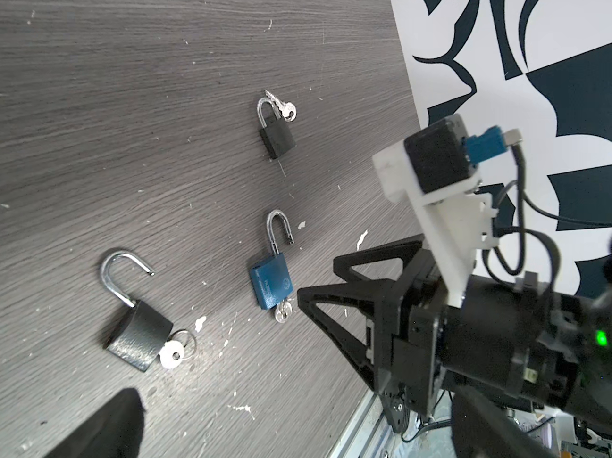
- If you cut the photo vertically between the small dark padlock at x=138, y=339 and the blue padlock at x=270, y=278, would the blue padlock at x=270, y=278 be on the right-hand piece?
= yes
- In Hebrew reading order, which of the small dark padlock at x=138, y=339 or the blue padlock at x=270, y=278 would be read first?
= the blue padlock
